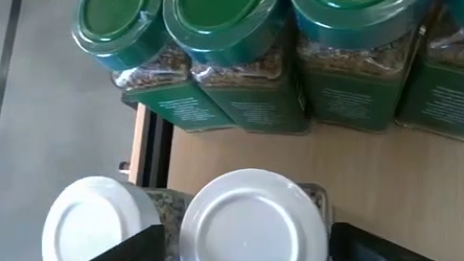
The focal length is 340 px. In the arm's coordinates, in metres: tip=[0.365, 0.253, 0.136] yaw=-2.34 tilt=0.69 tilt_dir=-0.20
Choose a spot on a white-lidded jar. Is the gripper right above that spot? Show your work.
White-lidded jar: pixel (250, 244)
Spot straight below the gripper: (250, 238)
Gap right in the picture ≈ 0.005 m
Gap up in the picture ≈ -0.002 m
Picture right, in the arm's axes = (cos(yaw), sin(yaw)) = (cos(-2.34), sin(-2.34)) = (-0.696, -0.718)
Picture up, in the arm's axes = (-sin(yaw), cos(yaw)) = (0.718, -0.696)
Move = gap right × picture right + gap up × picture up = 0.005 × (-0.696, -0.718) + (-0.002) × (0.718, -0.696) = (-0.005, -0.002) m
Goal = tip + move = (0.365, 0.253) + (-0.005, -0.002) = (0.360, 0.251) m
Length of the move = √((-0.005)² + (-0.002)²) = 0.005 m
Lined up (within 0.02 m)? 0.005 < 0.02, so yes
